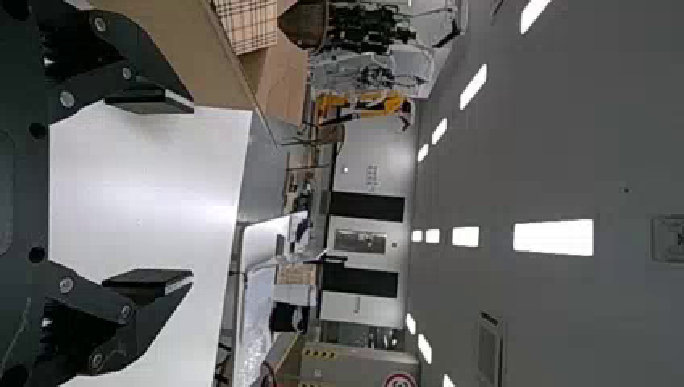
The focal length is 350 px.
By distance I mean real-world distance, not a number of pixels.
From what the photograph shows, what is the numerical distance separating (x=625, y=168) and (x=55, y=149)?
2828 mm

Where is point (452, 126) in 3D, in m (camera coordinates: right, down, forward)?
(2.219, -1.327, 7.033)

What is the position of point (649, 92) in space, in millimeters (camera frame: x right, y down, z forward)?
(1863, -606, 2099)

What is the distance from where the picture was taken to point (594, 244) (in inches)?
96.04

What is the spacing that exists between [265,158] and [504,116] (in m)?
2.99

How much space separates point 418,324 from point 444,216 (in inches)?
119.18

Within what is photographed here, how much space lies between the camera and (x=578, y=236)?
261.8 cm

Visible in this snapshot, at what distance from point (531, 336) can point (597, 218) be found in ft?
4.42

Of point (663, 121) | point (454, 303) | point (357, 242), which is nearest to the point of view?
point (663, 121)

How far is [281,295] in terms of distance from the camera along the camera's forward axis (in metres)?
1.55

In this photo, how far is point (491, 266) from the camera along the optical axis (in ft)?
14.16

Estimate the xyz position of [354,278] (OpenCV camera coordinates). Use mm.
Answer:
(360, 2661, 10797)

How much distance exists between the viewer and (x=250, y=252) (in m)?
1.19

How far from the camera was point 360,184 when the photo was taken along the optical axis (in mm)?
11080

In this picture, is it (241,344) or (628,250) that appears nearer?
(241,344)

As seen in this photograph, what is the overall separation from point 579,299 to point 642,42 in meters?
1.78

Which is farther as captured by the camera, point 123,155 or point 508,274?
point 508,274

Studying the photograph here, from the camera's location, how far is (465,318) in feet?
16.68

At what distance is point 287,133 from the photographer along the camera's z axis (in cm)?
469.5

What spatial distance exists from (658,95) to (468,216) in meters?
3.57

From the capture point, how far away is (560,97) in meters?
3.11

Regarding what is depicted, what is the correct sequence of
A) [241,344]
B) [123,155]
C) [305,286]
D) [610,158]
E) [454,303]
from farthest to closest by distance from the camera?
[454,303]
[610,158]
[305,286]
[241,344]
[123,155]

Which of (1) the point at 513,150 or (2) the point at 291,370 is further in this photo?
(2) the point at 291,370
